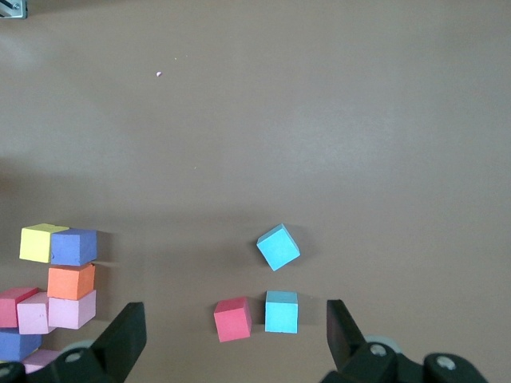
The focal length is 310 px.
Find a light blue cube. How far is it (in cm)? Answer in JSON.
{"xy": [277, 246], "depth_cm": 57.5}
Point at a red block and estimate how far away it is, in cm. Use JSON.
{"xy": [233, 319], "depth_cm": 59.0}
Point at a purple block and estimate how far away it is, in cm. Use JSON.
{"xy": [68, 314], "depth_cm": 61.0}
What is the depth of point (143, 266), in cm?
65.4
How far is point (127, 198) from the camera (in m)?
0.646
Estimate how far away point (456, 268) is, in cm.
61.3
